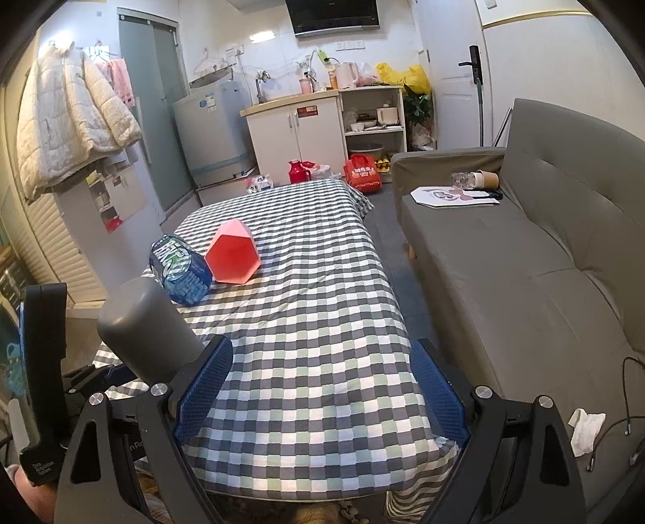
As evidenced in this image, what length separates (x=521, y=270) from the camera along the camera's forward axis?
0.49m

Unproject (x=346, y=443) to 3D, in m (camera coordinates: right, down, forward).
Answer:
(0.016, 0.117, 0.139)

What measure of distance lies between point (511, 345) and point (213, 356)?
49.1cm

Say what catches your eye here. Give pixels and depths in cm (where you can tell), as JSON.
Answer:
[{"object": "pink hexagonal cup", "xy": [233, 254], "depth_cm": 28.1}, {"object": "grey sofa", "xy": [544, 262]}]

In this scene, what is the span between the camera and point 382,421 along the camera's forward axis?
14.5 centimetres

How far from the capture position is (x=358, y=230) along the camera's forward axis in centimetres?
34.8

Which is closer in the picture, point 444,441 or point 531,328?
point 444,441

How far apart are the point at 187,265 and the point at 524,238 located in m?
0.86

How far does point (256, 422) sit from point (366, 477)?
90 millimetres

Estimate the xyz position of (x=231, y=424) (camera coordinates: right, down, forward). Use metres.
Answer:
(-0.072, 0.120, 0.159)

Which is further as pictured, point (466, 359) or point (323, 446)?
point (466, 359)

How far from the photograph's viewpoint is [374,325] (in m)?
0.21

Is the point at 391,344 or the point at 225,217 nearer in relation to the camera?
the point at 391,344

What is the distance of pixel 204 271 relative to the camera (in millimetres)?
280

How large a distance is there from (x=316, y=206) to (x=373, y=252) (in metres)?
0.18

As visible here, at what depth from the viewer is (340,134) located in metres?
1.66

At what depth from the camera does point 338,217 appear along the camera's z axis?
392 mm

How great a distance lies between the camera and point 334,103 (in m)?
1.51
